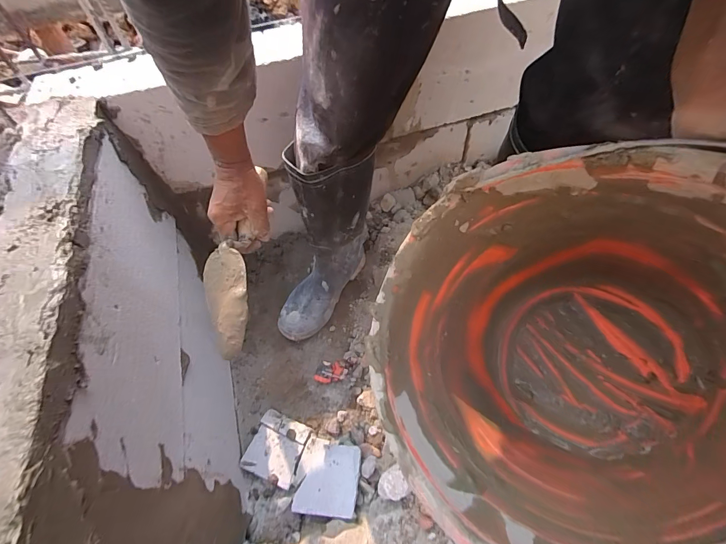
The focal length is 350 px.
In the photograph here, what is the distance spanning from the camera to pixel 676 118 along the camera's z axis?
19.0 centimetres

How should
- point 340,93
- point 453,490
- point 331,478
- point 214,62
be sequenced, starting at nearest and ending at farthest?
point 453,490
point 214,62
point 340,93
point 331,478

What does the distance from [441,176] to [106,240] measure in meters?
0.638

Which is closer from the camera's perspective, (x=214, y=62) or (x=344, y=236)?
(x=214, y=62)

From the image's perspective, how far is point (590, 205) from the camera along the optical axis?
9.38 inches

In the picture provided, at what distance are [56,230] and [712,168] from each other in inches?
20.64

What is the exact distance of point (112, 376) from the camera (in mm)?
356

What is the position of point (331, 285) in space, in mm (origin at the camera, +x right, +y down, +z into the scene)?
(-63, 27, 703)

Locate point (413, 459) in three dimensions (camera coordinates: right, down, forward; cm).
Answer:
(3.2, 12.1, 22.6)

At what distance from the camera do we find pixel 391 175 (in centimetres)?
78.4

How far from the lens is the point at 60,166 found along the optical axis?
415mm

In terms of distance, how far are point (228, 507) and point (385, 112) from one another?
0.588 m

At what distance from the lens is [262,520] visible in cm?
55.5

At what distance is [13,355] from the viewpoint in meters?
0.291

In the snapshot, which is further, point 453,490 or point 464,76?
point 464,76

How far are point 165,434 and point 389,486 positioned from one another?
30.5 cm

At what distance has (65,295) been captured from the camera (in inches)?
12.88

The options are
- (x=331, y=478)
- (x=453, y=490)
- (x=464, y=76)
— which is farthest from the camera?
(x=464, y=76)

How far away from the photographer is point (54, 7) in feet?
3.052

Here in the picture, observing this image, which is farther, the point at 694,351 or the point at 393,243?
the point at 393,243

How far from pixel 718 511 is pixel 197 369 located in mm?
569

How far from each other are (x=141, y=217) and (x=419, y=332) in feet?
1.527

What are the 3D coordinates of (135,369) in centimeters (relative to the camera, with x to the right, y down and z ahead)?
(-25.6, 10.9, 39.7)
